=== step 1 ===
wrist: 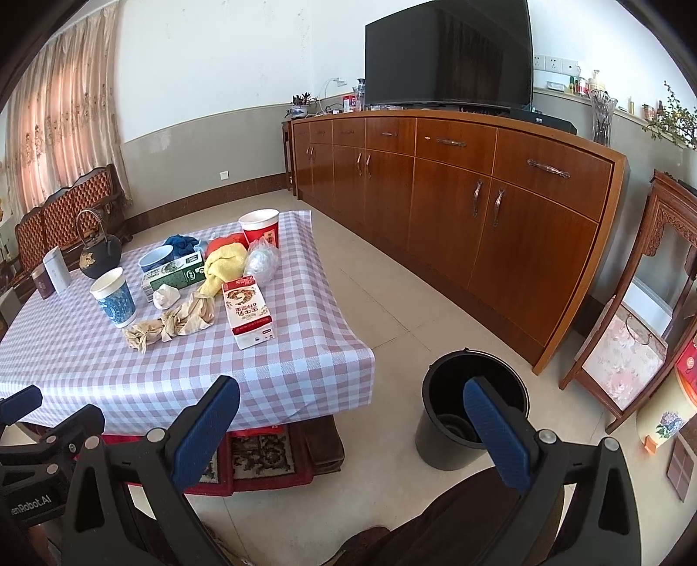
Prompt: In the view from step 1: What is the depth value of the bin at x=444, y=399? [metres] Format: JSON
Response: {"result_m": 0.63}

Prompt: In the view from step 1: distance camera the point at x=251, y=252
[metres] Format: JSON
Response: {"result_m": 0.40}

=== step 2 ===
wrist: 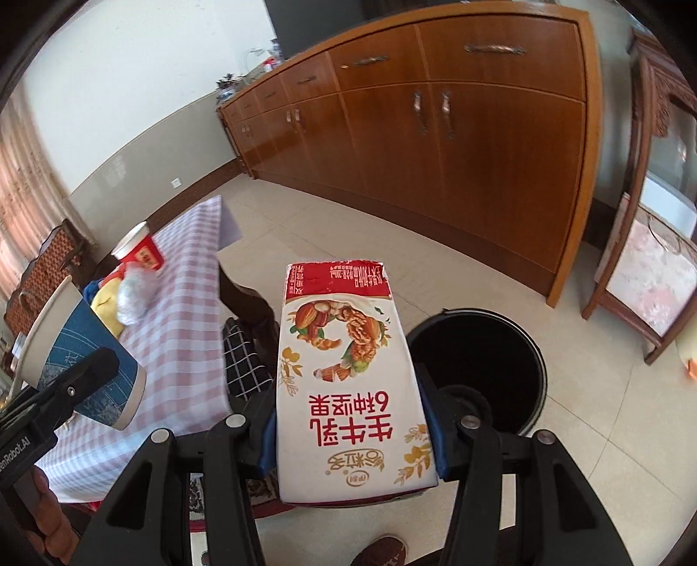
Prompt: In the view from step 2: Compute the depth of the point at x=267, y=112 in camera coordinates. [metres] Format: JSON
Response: {"result_m": 1.14}

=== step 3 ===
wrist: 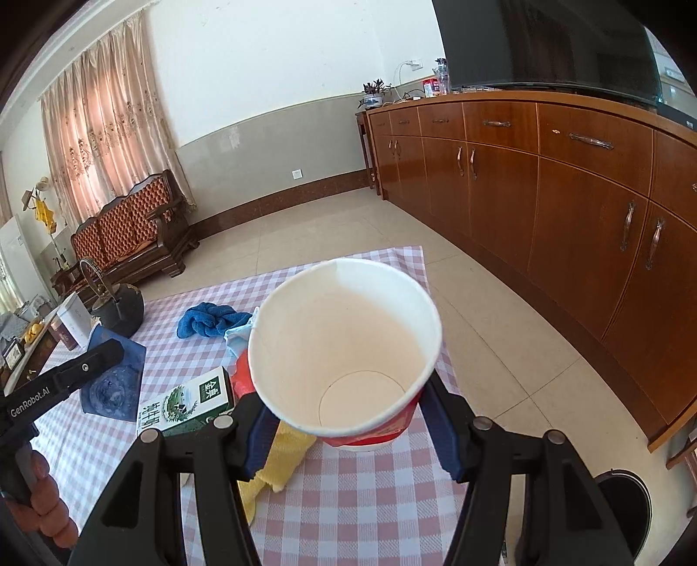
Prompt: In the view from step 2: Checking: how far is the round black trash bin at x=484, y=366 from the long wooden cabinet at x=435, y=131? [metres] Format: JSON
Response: {"result_m": 0.59}

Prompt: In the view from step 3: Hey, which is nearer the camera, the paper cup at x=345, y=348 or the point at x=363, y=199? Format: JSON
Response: {"result": "paper cup at x=345, y=348"}

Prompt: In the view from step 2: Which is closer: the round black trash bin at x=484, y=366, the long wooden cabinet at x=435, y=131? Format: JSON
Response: {"result": "round black trash bin"}

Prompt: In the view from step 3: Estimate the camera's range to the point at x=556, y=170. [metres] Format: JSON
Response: {"result_m": 0.52}

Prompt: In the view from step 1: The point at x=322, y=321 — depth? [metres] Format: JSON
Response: {"result_m": 0.35}

